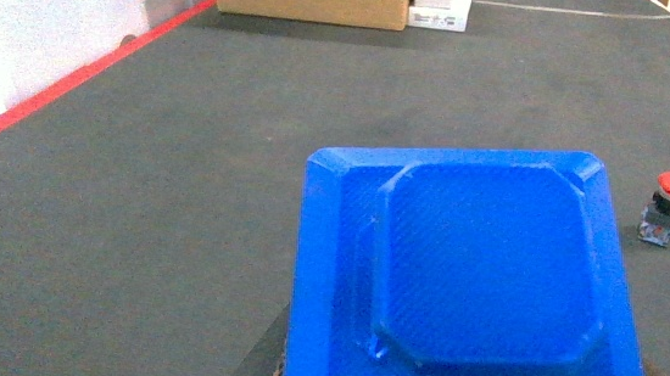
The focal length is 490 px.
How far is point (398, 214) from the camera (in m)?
0.067
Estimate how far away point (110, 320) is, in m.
0.428
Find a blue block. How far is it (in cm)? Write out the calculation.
Position in the image: (462, 340)
Endpoints: (291, 311), (630, 311)
Apparent size = 630 − 291 = 339 px
Physical size ≈ 4.6 cm
Distance from the camera = focal length × physical size / apparent size = 490 × 4.6 / 339 = 6.6 cm
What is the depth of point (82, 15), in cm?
87.7
